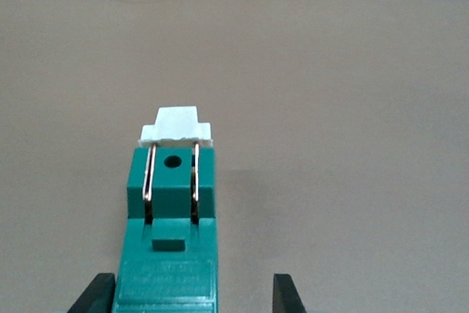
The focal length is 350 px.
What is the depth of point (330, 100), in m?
0.292
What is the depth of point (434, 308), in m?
0.175
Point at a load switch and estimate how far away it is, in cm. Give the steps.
Pixel: (171, 249)
Edges: (123, 246), (216, 246)
Size in the image = 216 - 123 = 93 px
Actual size ≈ 4.2 cm
Distance from the camera = focal length · actual size / size in the image = 350 · 4.2 / 93 = 15.8 cm
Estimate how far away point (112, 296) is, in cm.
14.9
